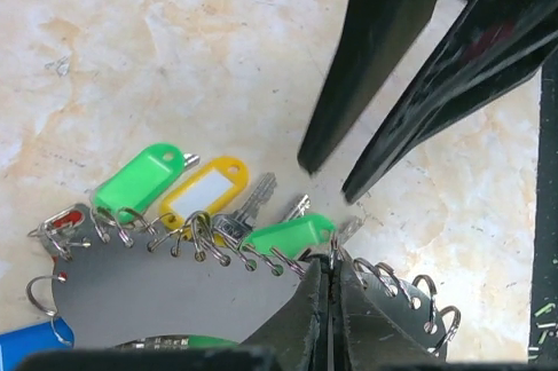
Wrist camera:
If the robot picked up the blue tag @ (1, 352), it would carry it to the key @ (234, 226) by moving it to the right in the frame.
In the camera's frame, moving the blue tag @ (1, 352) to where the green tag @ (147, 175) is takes 0.041 m to the right, 0.072 m up and 0.039 m forward.
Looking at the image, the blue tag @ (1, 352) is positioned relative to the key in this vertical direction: down.
